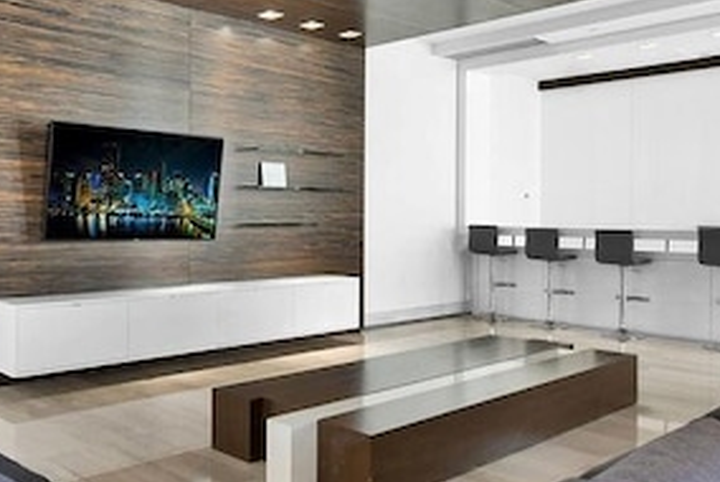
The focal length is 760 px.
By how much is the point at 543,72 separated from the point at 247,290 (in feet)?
16.1

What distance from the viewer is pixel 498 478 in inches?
138

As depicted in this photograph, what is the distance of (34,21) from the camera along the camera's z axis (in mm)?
4886

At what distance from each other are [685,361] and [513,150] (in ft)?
11.9

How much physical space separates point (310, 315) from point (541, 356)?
2185 millimetres

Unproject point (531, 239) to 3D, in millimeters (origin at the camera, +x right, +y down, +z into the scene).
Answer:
(1647, -25, 7712)

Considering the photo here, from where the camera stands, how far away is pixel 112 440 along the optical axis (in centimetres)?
385

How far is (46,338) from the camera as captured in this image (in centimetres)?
463

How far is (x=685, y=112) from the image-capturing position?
27.7 feet

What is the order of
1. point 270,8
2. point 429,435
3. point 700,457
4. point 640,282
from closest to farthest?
point 700,457
point 429,435
point 270,8
point 640,282

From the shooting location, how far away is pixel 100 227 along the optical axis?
528cm

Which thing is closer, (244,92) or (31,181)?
(31,181)

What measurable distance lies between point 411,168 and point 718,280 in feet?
9.83

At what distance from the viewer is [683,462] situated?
114 centimetres

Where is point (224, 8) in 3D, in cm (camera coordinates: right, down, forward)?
(-109, -185, 589)

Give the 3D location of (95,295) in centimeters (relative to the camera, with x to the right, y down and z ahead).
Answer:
(-186, 38, 516)

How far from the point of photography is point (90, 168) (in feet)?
17.0

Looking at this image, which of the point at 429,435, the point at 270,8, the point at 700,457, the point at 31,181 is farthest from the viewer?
the point at 270,8

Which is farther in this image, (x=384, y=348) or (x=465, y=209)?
(x=465, y=209)

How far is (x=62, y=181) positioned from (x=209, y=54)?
166 cm

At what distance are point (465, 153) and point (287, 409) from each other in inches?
219

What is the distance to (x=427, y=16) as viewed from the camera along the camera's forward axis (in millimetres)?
6294

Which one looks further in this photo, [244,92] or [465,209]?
[465,209]
